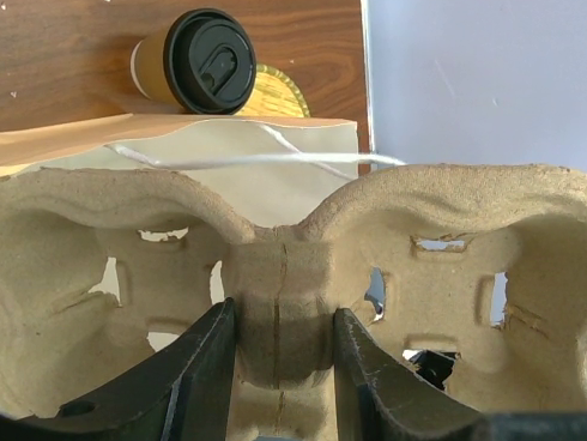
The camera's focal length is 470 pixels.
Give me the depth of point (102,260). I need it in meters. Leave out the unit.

0.171

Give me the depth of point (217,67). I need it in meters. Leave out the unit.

0.392

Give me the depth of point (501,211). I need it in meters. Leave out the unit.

0.124

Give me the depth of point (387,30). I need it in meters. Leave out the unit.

0.719

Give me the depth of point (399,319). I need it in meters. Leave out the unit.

0.160

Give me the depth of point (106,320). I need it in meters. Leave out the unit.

0.173

